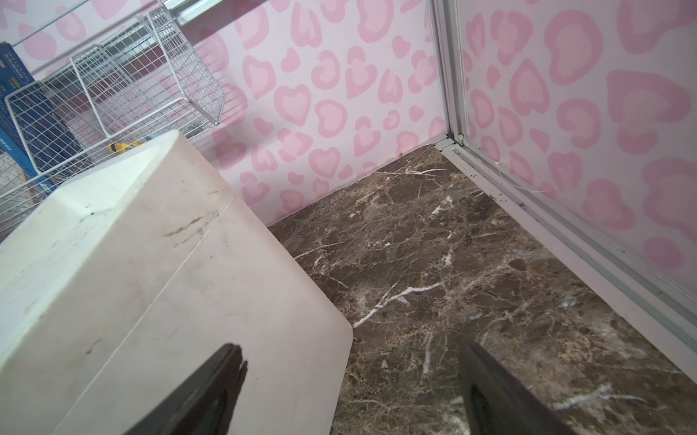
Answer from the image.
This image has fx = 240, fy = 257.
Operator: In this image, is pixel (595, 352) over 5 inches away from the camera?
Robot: yes
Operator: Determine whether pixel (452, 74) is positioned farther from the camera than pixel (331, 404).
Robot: yes
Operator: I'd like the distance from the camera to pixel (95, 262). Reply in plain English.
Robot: About 4.5 inches from the camera.
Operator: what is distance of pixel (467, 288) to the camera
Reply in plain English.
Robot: I'd say 11.8 inches.
